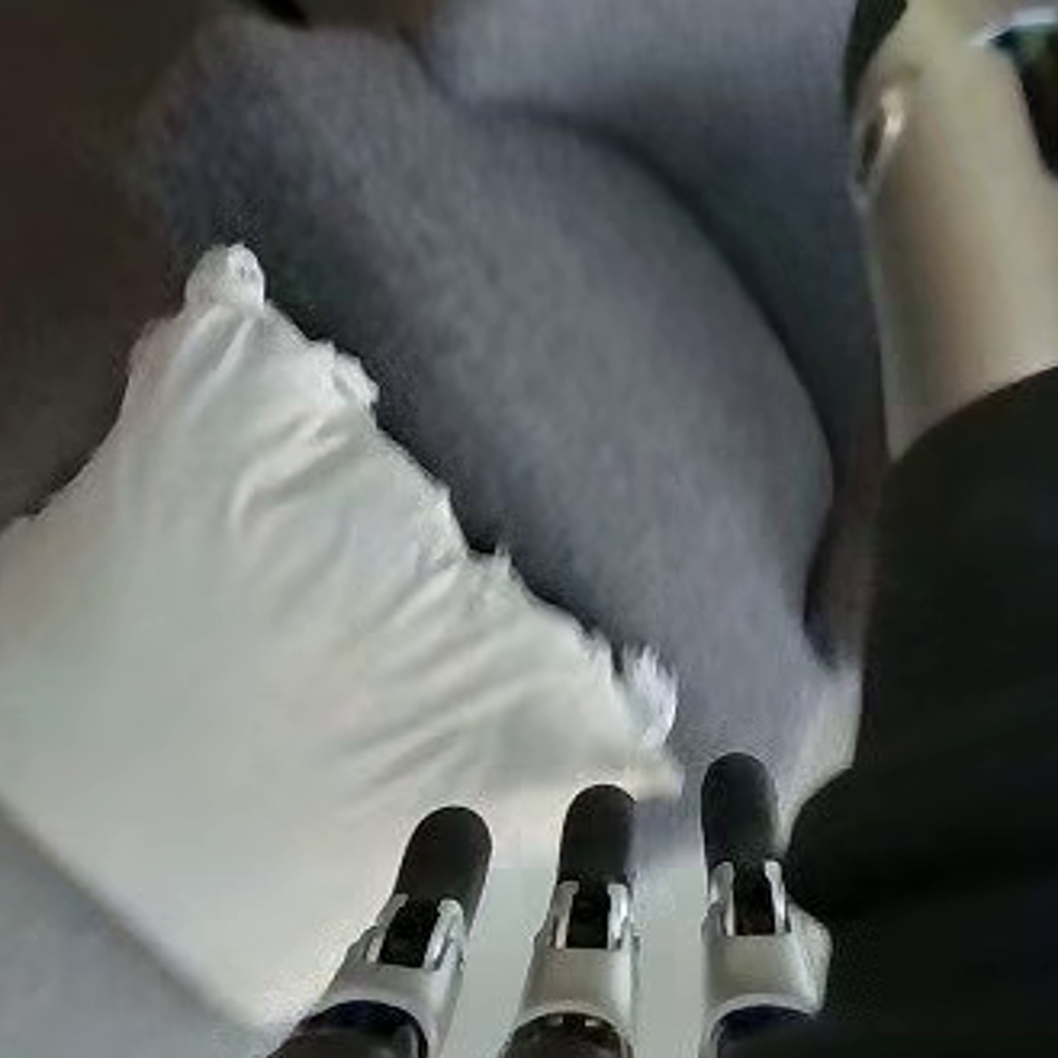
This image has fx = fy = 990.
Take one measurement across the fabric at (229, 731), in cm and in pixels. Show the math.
True span ≈ 34.8 cm
Edge pixels: (80, 879), (451, 513)
Span in the image = sqrt((451 - 80)^2 + (879 - 513)^2) = 521 px
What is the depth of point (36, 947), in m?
0.683
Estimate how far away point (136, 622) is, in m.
0.570
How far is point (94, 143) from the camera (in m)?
1.049
